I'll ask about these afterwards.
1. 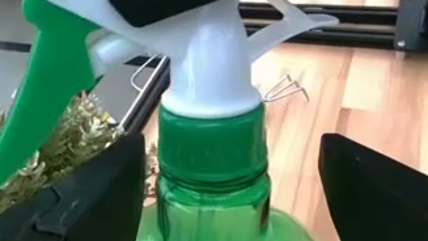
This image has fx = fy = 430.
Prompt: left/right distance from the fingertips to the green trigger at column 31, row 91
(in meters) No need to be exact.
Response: 0.05 meters to the left

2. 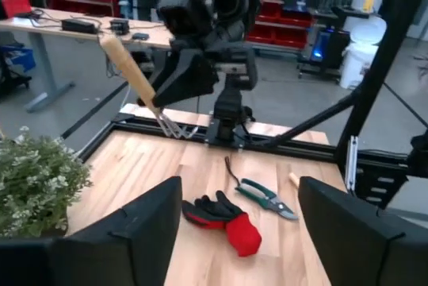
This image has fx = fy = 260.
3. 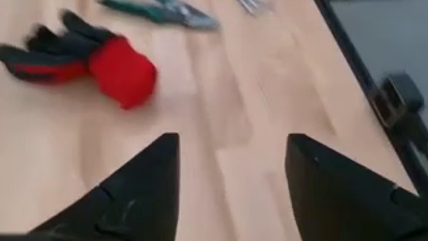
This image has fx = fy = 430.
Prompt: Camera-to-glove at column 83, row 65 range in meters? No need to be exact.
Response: 0.47 meters

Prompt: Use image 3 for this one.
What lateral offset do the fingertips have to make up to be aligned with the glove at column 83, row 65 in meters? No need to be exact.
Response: 0.14 meters to the left

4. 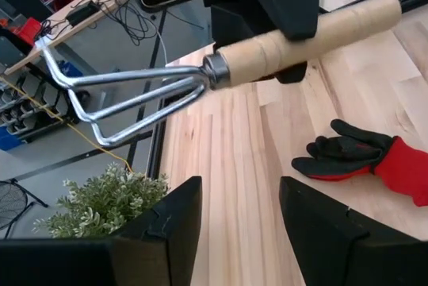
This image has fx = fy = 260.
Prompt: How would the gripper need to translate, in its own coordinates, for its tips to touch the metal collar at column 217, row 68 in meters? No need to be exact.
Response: 0.01 meters to the left; 0.05 meters up; 0.01 meters forward

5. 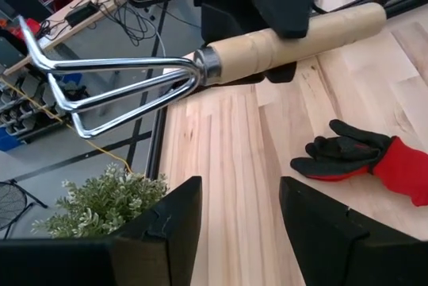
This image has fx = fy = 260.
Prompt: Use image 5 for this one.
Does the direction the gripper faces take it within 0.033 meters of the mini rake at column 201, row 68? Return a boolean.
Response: false

